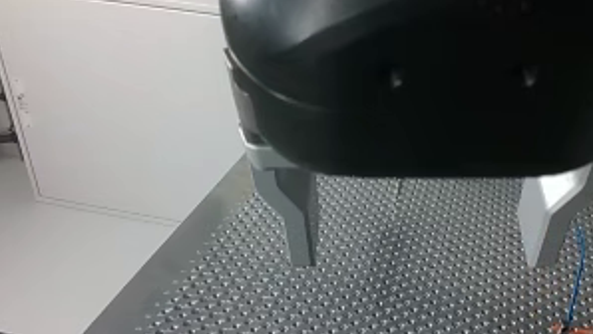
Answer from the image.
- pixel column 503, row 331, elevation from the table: 0.0in
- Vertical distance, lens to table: 18.0in
